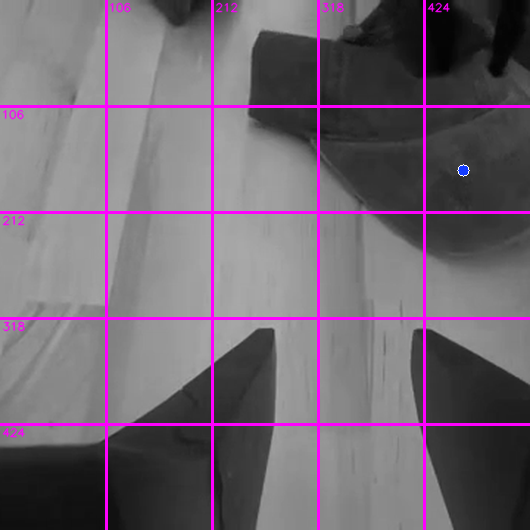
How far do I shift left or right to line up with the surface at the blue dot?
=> Right: 8.0 cm
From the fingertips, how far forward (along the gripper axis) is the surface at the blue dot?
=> 18.1 cm
